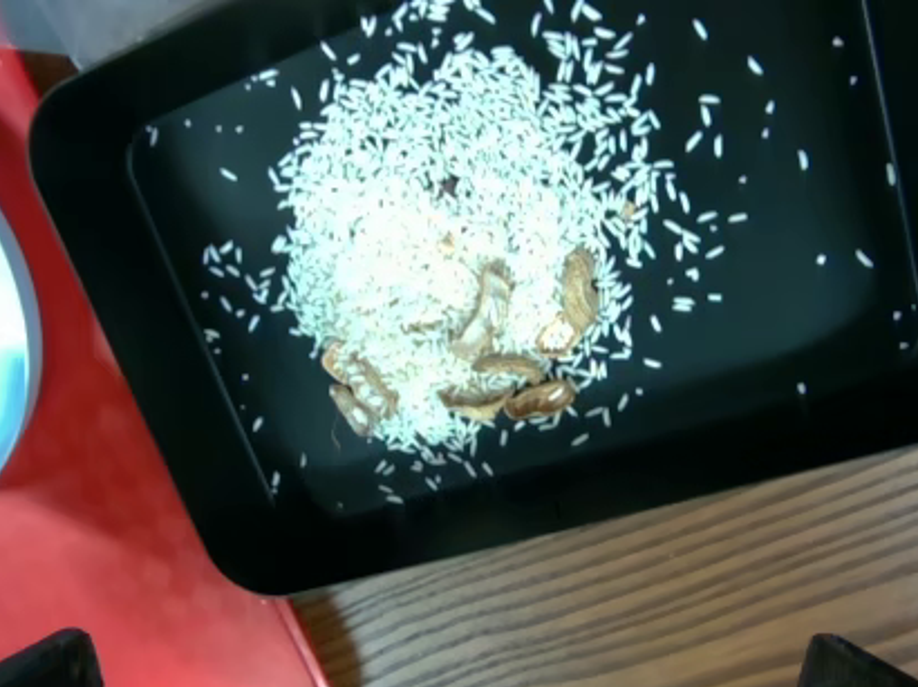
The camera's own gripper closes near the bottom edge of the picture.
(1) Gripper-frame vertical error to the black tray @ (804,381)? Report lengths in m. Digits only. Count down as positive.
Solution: 0.027
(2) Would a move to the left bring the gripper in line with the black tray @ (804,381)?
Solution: no
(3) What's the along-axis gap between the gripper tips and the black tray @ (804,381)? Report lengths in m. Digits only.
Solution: 0.159
